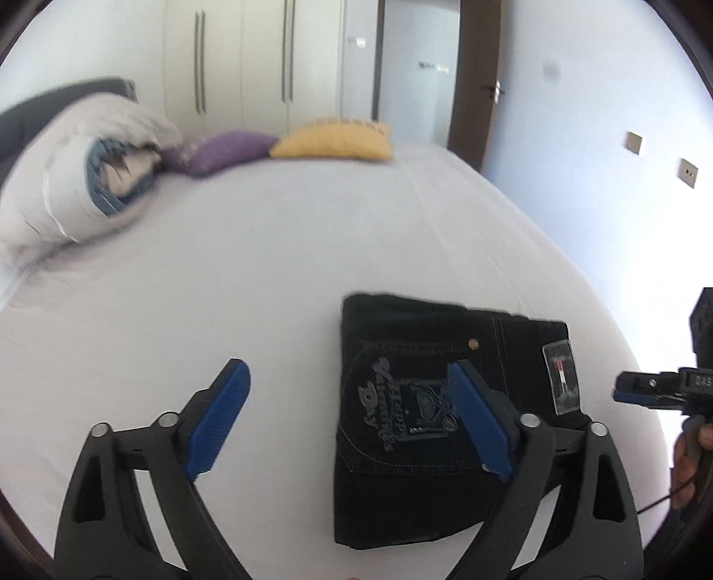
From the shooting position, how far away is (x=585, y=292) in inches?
15.12

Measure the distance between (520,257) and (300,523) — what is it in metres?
0.53

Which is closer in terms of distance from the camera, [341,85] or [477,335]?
[477,335]

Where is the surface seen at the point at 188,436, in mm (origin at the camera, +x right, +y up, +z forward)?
(-47, -43, 62)

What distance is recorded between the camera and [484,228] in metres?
0.53

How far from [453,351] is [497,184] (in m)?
1.87

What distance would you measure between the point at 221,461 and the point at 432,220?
550 millimetres

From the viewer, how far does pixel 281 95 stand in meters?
1.62

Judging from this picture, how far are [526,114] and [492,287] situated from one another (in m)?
1.55

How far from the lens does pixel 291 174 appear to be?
2.481 ft

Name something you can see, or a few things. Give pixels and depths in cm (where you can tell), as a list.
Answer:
- black jeans [401, 490]: 16.7 cm
- white bed sheet [267, 267]: 42.8 cm
- yellow cushion [338, 140]: 85.1 cm
- white wardrobe [245, 58]
- purple cushion [227, 149]: 80.8 cm

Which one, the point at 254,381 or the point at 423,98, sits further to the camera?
the point at 423,98

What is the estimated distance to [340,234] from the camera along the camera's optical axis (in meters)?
0.50

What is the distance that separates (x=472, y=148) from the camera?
1.77 meters

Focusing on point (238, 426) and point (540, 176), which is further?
point (540, 176)

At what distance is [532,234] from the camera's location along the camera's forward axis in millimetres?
528

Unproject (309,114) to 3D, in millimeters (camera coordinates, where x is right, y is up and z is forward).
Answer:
(-296, 1267, 1734)

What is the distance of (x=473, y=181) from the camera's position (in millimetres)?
779
